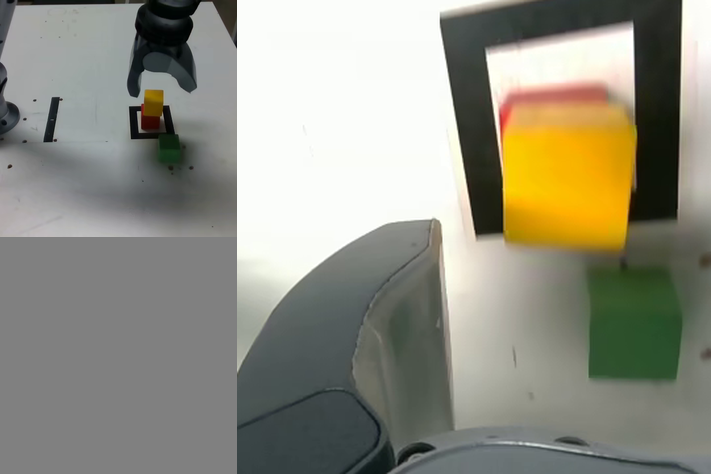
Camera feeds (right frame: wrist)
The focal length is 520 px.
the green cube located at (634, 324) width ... 4.0 centimetres.
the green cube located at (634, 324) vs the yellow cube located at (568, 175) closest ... The yellow cube.
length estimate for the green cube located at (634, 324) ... 5.7 centimetres.
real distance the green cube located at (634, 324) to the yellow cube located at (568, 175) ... 9.7 centimetres.
